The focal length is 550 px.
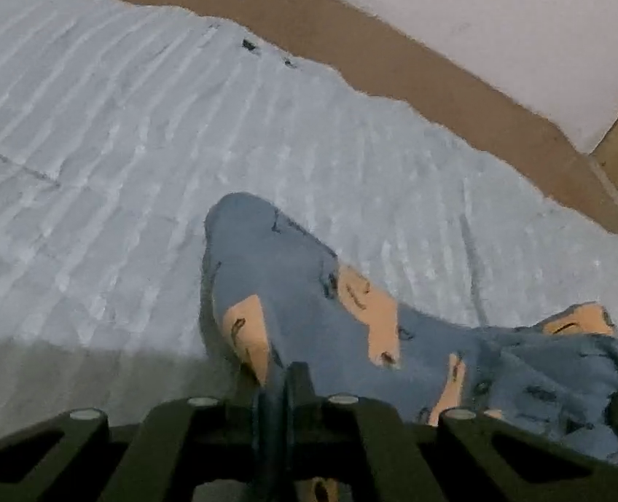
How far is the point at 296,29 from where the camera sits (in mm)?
801

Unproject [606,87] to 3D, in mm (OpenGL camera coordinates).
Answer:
(812, 439, -1266)

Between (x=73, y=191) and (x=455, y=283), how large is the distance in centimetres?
23.8

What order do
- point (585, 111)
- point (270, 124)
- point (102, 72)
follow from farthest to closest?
point (585, 111) > point (270, 124) > point (102, 72)

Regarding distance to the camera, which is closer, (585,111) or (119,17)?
(119,17)

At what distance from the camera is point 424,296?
0.320 m

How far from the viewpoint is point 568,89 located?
1.280 metres

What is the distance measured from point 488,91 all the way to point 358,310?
109.5 cm

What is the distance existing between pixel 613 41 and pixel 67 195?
55.88 inches

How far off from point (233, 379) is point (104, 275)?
0.070 meters

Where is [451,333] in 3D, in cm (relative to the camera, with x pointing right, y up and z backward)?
(6.9, -3.9, -25.4)

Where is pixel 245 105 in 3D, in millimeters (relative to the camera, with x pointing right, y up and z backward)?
(-46, 107, -387)

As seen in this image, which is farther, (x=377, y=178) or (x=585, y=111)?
(x=585, y=111)

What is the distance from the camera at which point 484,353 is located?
24.9 cm

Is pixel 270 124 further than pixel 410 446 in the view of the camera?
Yes

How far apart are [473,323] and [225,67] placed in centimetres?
27.4

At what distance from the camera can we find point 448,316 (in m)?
0.317

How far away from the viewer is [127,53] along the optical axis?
0.366 metres

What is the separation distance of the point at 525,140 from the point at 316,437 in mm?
1018

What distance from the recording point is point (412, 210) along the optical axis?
0.387m

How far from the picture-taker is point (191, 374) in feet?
0.660

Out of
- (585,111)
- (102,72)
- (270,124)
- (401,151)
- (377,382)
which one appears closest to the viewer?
(377,382)

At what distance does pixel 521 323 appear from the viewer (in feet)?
1.140
